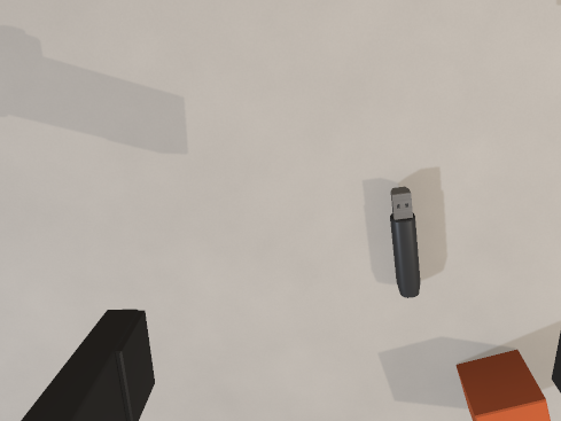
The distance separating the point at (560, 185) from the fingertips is 5 inches.
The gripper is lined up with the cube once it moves 3 inches right and 3 inches down.
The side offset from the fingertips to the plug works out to 1 inch right.
